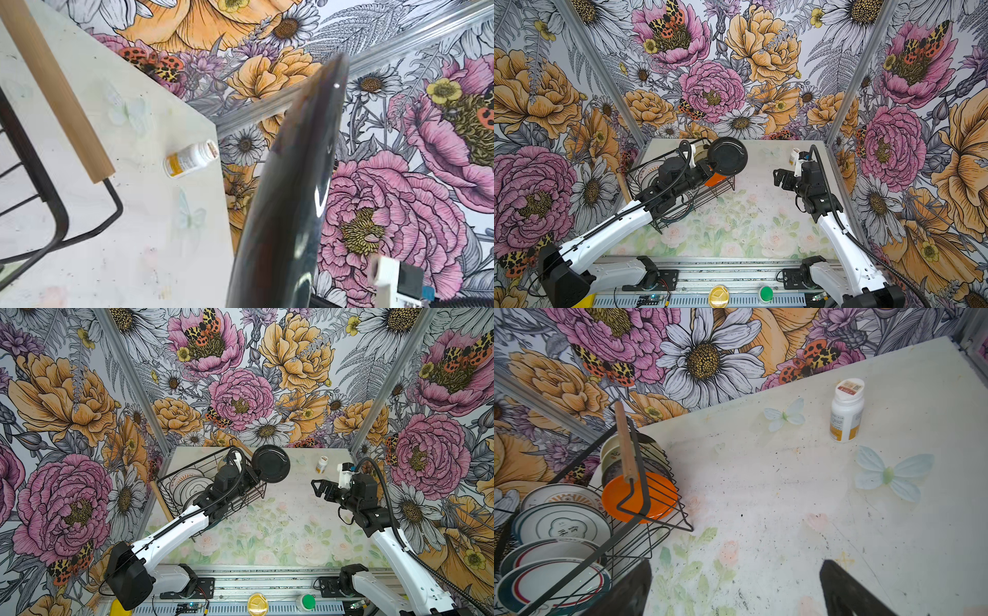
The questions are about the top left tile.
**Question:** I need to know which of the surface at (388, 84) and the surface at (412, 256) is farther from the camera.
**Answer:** surface at (388, 84)

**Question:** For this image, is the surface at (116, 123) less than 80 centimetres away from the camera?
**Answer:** yes

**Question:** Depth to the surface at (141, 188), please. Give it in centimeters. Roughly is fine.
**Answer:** 52

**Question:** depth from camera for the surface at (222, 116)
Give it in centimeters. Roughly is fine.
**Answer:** 90

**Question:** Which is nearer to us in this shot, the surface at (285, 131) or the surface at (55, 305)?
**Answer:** surface at (285, 131)

